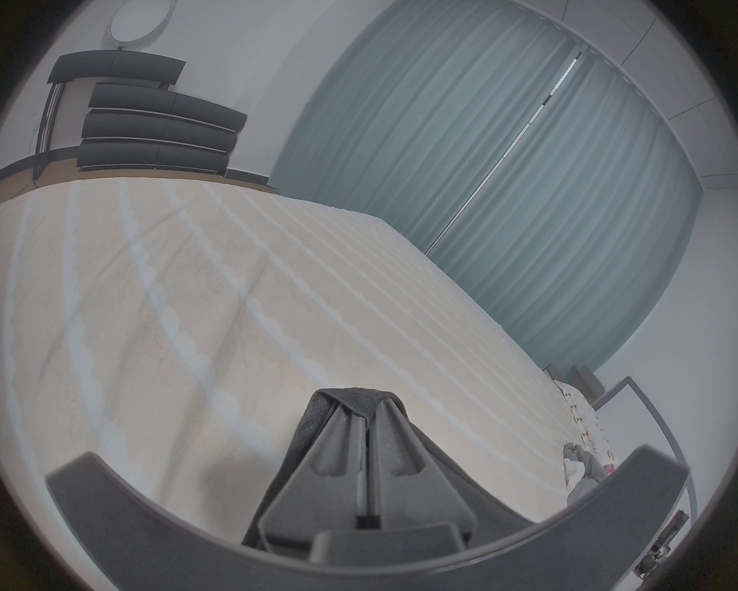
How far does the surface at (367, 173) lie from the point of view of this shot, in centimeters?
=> 133.9cm.
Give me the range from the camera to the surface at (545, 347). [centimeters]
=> 114.7cm.
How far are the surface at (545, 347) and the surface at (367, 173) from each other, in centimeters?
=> 184.2cm.
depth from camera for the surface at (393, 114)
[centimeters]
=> 113.5cm.
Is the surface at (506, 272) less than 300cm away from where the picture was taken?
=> Yes.
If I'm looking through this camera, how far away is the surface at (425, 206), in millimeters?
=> 1252mm.
